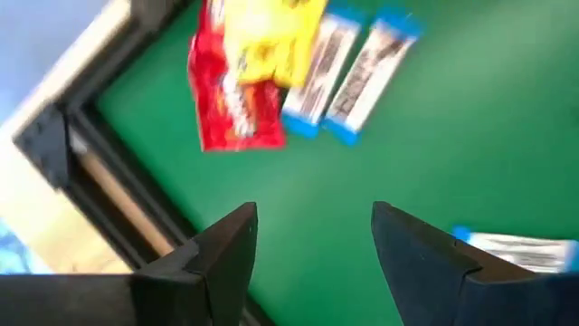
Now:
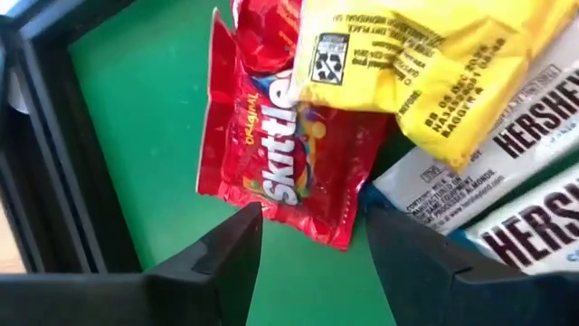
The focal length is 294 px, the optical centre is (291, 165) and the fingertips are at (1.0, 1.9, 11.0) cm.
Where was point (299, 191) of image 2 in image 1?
[253, 124]
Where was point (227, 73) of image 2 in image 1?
[199, 83]
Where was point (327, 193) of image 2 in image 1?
[265, 120]
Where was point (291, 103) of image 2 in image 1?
[235, 84]
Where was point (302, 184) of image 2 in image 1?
[253, 120]
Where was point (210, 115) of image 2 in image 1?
[198, 108]
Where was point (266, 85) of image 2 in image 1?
[221, 81]
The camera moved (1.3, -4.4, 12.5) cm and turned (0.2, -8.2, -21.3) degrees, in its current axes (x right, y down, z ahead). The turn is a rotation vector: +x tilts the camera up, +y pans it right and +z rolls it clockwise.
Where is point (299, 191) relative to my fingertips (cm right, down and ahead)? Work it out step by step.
Same point in image 1: (253, 124)
Lens distortion: small
With the camera's turn undone = (253, 124) rotated by (-0.2, 8.2, 21.3) degrees = (312, 122)
Parallax in y = 122 - 191 = -69 px
Pixels from centre = 122 - 165 = -43 px
Depth = (focal length * move down - pixels from centre * move ahead) / parallax = (294 * (-4.4) - (-43) * 12.5) / (-69) = (-1293.6 - (-537.5)) / (-69) = -756.1 / (-69) = 11.0 cm
Right of the camera = (x - centre x) * depth / focal length = (299 - 291) * 11.0 / 294 = 0.3 cm
Down from the camera = (y - centre y) * depth / focal length = (191 - 165) * 11.0 / 294 = 1.0 cm
Offset = (right, down, depth) - fingertips = (0.3, 1.0, 11.0) - (1.0, 1.9, 11.0) = (-0.7, -0.9, 0.0) cm
Would closing now pinch that exact spot? yes
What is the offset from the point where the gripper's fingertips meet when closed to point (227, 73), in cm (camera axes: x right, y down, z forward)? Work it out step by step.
Same point in image 1: (199, 83)
Lens distortion: small
With the camera's turn undone = (199, 83) rotated by (-0.2, 8.2, 21.3) degrees = (277, 67)
Parallax in x = 277 - 227 = 50 px
Pixels from centre = 277 - 291 = -14 px
Depth = (focal length * move right - pixels from centre * move ahead) / parallax = (294 * 1.3 - (-14) * 12.5) / 50 = (382.2 - (-175)) / 50 = 557.2 / 50 = 11.1 cm
Right of the camera = (x - centre x) * depth / focal length = (227 - 291) * 11.1 / 294 = -2.4 cm
Down from the camera = (y - centre y) * depth / focal length = (73 - 165) * 11.1 / 294 = -3.5 cm
Offset = (right, down, depth) - fingertips = (-2.4, -3.5, 11.1) - (1.0, 1.9, 11.0) = (-3.4, -5.4, 0.1) cm
Would closing now pinch that exact spot? no
